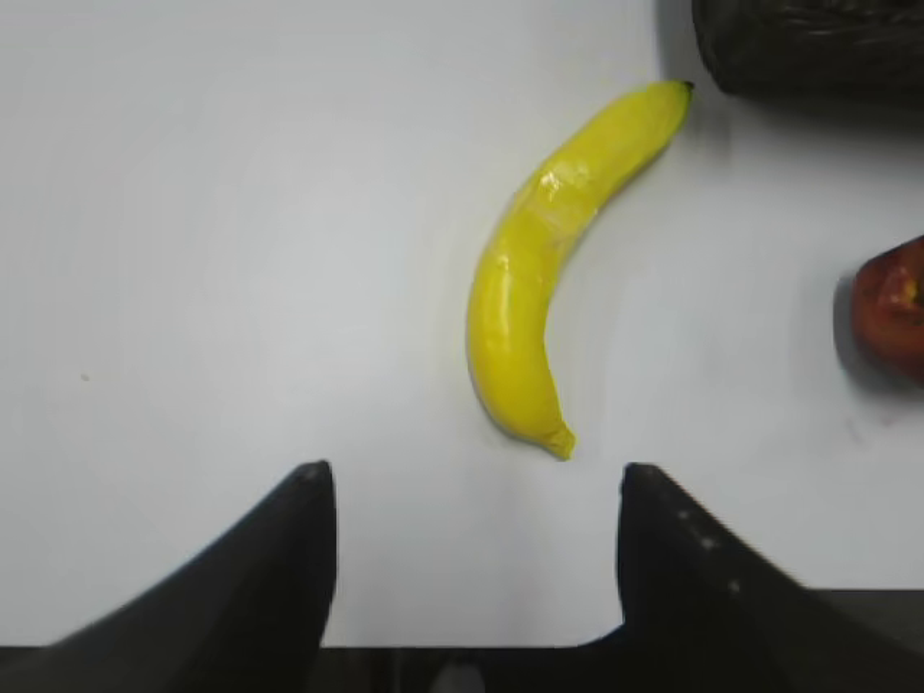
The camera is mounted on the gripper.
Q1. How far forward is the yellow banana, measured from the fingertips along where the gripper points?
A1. Close to 0.183 m.

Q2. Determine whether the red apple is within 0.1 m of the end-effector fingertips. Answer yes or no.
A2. No.

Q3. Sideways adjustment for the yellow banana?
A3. For the yellow banana: 0.034 m to the right.

